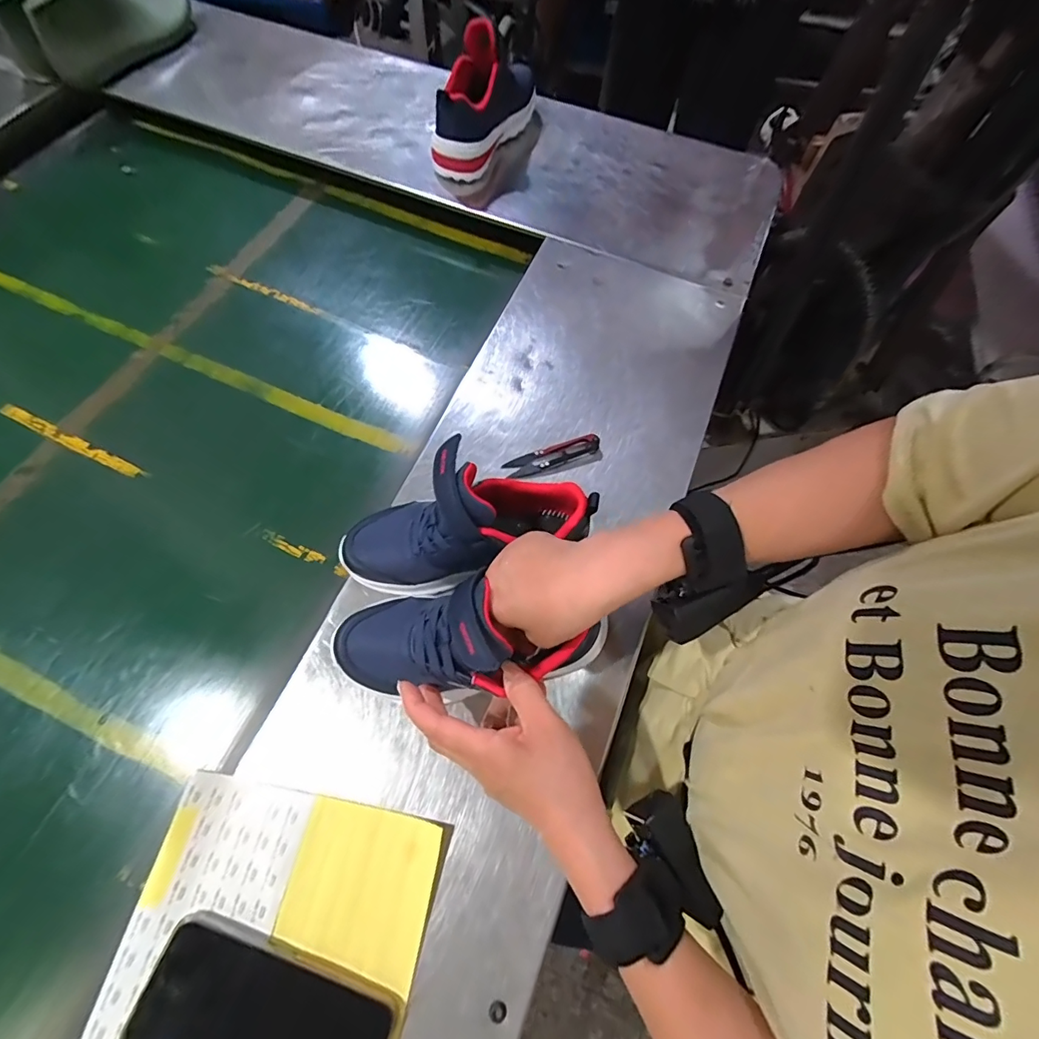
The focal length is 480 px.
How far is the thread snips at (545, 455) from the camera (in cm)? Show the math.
Opposite edges: (501, 468), (599, 437)
Physical span across the line of sight ≈ 10.8 cm
Span in the image = √((599 - 501)² + (468 - 437)²) = 103 px
Distance = focal length · physical span / span in the image = 480 · 10.8 / 103 = 50.3 cm
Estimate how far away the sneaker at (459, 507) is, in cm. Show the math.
Opposite edges: (338, 547), (598, 447)
Physical span across the line of sight ≈ 22.9 cm
Span in the image = √((598 - 338)² + (547 - 447)²) = 279 px
Distance = focal length · physical span / span in the image = 480 · 22.9 / 279 = 39.4 cm
